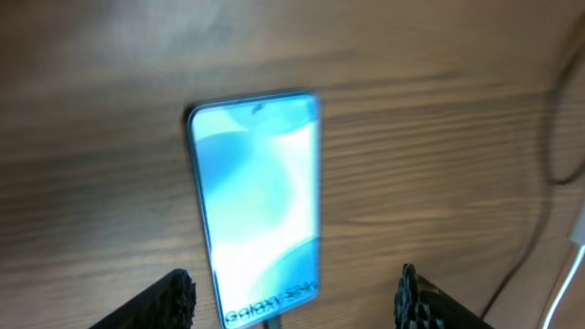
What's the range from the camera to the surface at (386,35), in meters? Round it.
0.22
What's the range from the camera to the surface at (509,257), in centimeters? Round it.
42
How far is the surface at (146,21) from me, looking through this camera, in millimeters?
155
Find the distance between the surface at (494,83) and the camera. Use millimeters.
286
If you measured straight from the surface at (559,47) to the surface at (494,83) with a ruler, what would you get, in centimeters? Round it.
10
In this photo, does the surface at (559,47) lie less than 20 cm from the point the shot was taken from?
No.
